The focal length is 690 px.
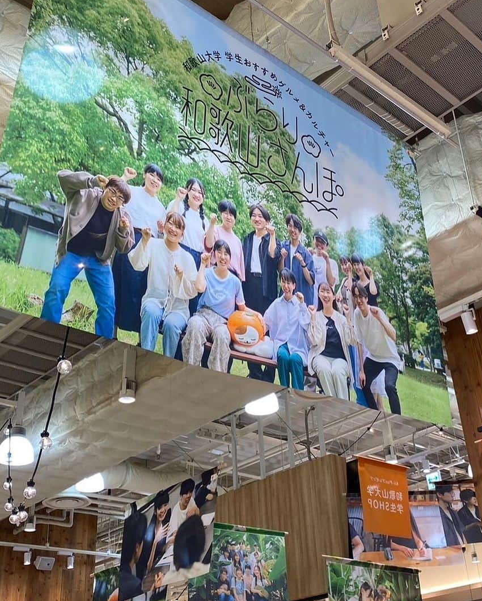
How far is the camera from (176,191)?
3.24m

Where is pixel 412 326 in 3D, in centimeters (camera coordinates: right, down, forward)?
(102, 15, 412)

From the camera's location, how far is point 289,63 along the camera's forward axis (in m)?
4.76

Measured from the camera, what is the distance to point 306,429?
30.3 feet

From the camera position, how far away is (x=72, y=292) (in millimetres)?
2683

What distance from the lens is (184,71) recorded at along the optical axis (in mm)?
3576

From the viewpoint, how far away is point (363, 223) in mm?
4138

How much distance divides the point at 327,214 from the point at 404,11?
4.57ft

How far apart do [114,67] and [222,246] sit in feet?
3.30

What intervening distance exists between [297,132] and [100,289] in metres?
1.80

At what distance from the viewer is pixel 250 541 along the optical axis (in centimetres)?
575

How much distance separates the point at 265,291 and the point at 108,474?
8.19 meters

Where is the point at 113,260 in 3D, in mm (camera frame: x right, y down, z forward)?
(-533, -165, 2851)

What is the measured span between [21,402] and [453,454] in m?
8.33

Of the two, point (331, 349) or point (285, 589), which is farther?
point (285, 589)

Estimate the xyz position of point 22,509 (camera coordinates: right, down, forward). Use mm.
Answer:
(-3662, 3502, 11580)

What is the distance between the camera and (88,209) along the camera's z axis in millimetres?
2856

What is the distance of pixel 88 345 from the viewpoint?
8.55 metres

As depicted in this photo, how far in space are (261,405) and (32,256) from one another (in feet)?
14.9

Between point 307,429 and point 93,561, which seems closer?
point 307,429

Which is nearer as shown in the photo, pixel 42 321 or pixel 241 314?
pixel 241 314

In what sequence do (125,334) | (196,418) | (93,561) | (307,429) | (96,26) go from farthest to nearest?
(93,561) → (307,429) → (196,418) → (96,26) → (125,334)

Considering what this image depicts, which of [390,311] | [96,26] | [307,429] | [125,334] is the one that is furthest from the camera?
[307,429]
